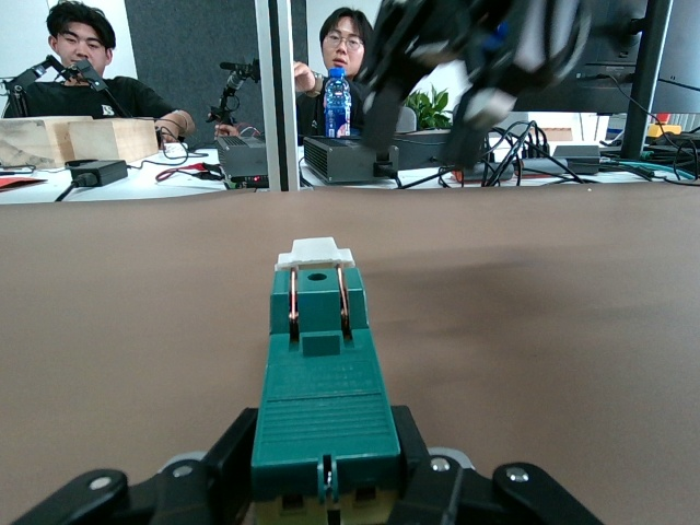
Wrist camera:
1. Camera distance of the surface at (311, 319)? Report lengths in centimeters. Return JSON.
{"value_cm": 17.1}
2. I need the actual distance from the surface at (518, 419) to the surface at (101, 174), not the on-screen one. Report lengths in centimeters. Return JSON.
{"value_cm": 72.1}
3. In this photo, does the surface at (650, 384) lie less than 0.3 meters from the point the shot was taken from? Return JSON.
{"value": true}
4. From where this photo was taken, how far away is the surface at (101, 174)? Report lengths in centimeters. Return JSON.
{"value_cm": 67.4}
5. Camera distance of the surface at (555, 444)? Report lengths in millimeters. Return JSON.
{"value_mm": 156}
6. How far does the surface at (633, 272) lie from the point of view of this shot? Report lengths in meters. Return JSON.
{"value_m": 0.311}
